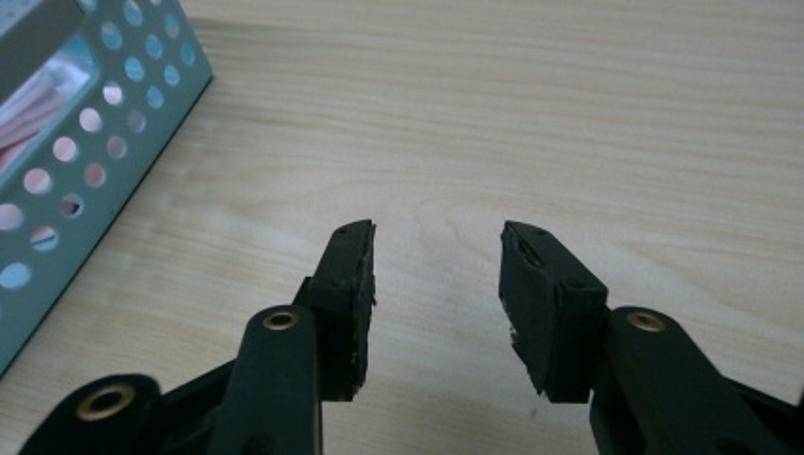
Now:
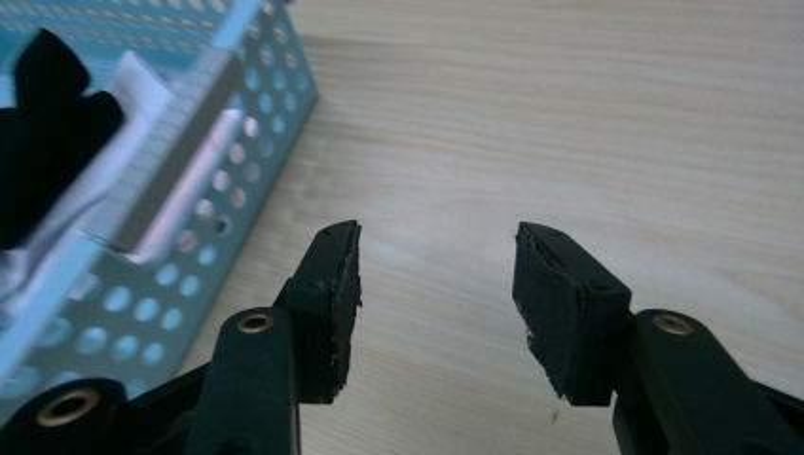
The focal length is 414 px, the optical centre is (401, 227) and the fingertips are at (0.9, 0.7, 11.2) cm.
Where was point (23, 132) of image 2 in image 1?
out of view
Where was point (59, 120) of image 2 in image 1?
out of view
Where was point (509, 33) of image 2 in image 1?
[417, 19]
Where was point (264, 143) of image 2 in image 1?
[133, 115]
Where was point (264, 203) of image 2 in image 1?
[138, 187]
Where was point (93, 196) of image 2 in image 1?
out of view
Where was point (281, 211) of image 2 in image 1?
[157, 195]
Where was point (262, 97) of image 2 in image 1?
[128, 61]
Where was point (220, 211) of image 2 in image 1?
[66, 187]
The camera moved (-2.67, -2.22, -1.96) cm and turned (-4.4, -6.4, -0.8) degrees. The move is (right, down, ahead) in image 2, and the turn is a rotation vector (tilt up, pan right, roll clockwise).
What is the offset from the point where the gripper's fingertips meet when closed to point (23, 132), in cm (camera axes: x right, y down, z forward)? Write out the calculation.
Same point in image 1: out of view, so can't triangulate
Depth by eye ≈ 19.3 cm
Right of the camera ≈ -17.8 cm
Down from the camera ≈ -4.4 cm
Offset = (right, down, depth) - fingertips = (-17.8, -4.4, 19.3) - (0.9, 0.7, 11.2) = (-18.7, -5.1, 8.1) cm
Between the fingers? no
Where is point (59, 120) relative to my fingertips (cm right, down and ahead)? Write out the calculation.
Same point in image 1: out of view, so can't triangulate
Depth by eye ≈ 20.2 cm
Right of the camera ≈ -16.9 cm
Down from the camera ≈ -5.3 cm
Offset = (right, down, depth) - fingertips = (-16.9, -5.3, 20.2) - (0.9, 0.7, 11.2) = (-17.8, -6.0, 9.0) cm
Between the fingers? no
